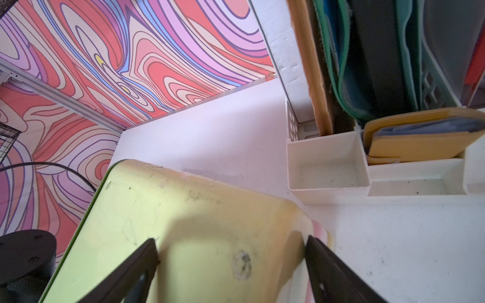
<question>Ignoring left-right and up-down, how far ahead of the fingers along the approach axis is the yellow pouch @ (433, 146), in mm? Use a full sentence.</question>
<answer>The gripper's remaining advance to be level with the yellow pouch @ (433, 146) is 82 millimeters.</answer>
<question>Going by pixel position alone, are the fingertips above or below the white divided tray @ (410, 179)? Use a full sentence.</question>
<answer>The fingertips appear below the white divided tray @ (410, 179) in the image.</answer>
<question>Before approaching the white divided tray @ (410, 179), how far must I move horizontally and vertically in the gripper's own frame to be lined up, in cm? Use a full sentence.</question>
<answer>To line the gripper up with the white divided tray @ (410, 179) in its own frame, it should move 21.9 centimeters right and 3.7 centimeters down.</answer>
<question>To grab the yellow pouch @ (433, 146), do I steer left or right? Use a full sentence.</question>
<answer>To bring the tool in line with the yellow pouch @ (433, 146), nudge it right.</answer>
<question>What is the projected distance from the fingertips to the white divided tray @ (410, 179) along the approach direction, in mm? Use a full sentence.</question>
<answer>Projected onto the approach axis, the distance from the fingertips to the white divided tray @ (410, 179) comes to 116 millimeters.</answer>
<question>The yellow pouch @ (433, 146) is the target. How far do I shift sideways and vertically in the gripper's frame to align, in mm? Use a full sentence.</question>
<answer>The sideways and vertical offset from the gripper's axis to the yellow pouch @ (433, 146) is 184 millimeters right and 21 millimeters up.</answer>
